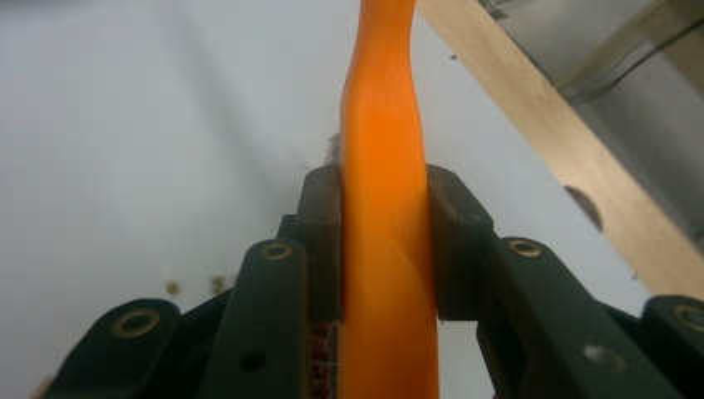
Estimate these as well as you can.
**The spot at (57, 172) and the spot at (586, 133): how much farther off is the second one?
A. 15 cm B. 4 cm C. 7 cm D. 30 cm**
A. 15 cm

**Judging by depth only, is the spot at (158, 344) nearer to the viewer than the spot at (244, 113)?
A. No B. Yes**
B. Yes

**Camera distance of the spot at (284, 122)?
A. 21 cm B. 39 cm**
A. 21 cm

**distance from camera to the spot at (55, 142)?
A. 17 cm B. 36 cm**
A. 17 cm

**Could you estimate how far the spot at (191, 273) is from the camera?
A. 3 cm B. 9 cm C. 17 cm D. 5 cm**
C. 17 cm

